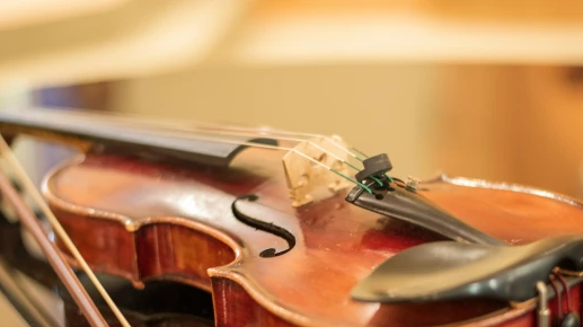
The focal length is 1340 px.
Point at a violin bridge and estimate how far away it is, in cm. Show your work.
Location: (317, 169)
Edges: (290, 192), (346, 143)
Span in pixels = √((346 - 290)² + (192 - 143)²) = 74 px
Physical span ≈ 4.1 cm
Distance = focal length · physical span / span in pixels = 1340 · 4.1 / 74 = 74.2 cm
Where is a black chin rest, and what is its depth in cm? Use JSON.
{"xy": [473, 270], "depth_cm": 58.1}
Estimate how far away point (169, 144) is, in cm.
82.6
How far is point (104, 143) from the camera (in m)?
0.874
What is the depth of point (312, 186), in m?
0.736
